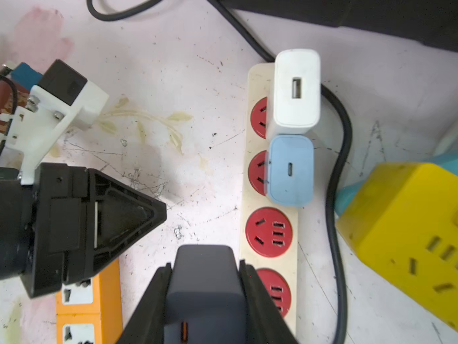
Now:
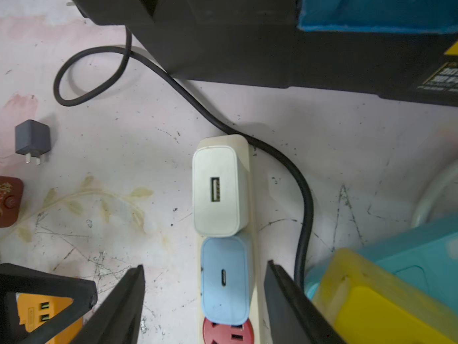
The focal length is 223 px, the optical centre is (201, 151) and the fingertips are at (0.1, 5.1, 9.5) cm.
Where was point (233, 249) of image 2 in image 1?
[300, 146]
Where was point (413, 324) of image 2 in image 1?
out of view
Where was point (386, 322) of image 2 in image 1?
[441, 190]
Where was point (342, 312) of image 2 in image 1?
[403, 186]
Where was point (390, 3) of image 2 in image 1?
out of view
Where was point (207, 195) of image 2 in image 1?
[288, 92]
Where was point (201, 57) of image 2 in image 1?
out of view
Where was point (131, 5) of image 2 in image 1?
out of view
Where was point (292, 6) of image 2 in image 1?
out of view
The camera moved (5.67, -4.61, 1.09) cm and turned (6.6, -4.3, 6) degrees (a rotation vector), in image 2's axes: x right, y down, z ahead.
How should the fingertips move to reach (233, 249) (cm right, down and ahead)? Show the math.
In image 1: (300, 146)
Lens distortion: small, but non-square pixels can throw off triangulation
Estimated depth ≈ 12.7 cm
Right of the camera ≈ 1.8 cm
Down from the camera ≈ 5.2 cm
Offset = (right, down, depth) - fingertips = (1.8, 5.2, 12.7) - (0.1, 5.1, 9.5) = (1.7, 0.1, 3.2) cm
Is that point where the fingertips would close? no
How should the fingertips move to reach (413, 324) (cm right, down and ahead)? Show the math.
In image 1: out of view, so can't triangulate
Estimated depth ≈ 8.5 cm
Right of the camera ≈ 8.1 cm
Down from the camera ≈ 6.2 cm
Offset = (right, down, depth) - fingertips = (8.1, 6.2, 8.5) - (0.1, 5.1, 9.5) = (8.0, 1.1, -1.0) cm
Is that point where the fingertips would close? no
